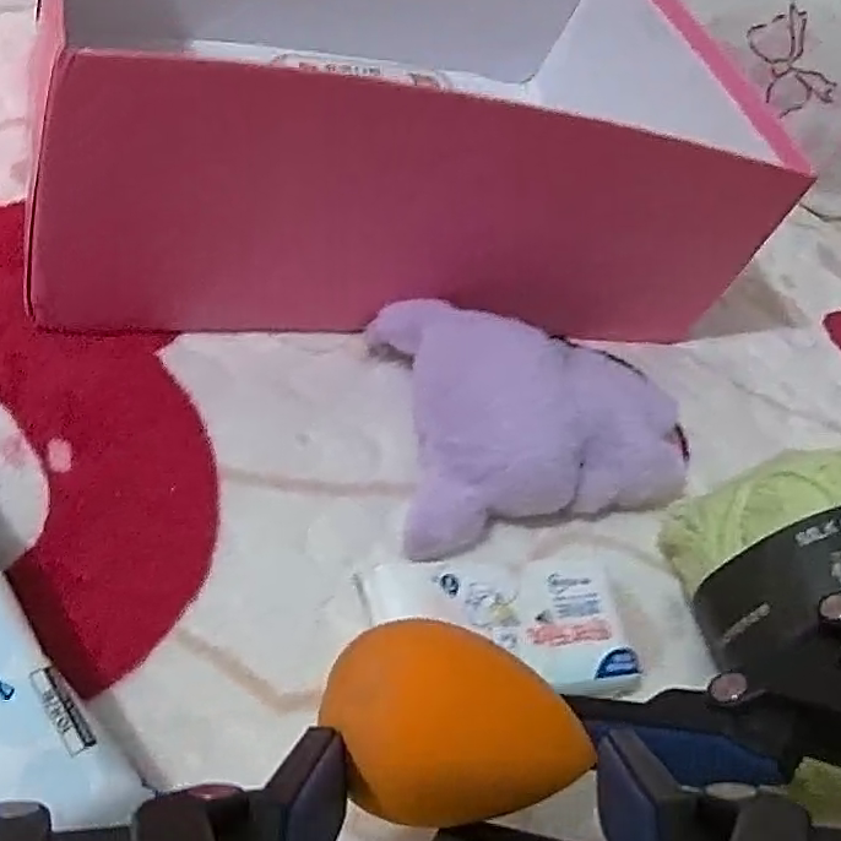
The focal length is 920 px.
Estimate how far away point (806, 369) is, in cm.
43.5
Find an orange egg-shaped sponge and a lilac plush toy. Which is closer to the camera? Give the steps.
Orange egg-shaped sponge: pixel (452, 736), depth: about 14.8 cm
Lilac plush toy: pixel (527, 426), depth: about 29.3 cm
Comparison: 14.8 < 29.3
Closer: orange egg-shaped sponge
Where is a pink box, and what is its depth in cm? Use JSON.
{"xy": [316, 88], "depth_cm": 22.8}
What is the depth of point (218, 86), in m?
0.217
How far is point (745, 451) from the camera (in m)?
0.377
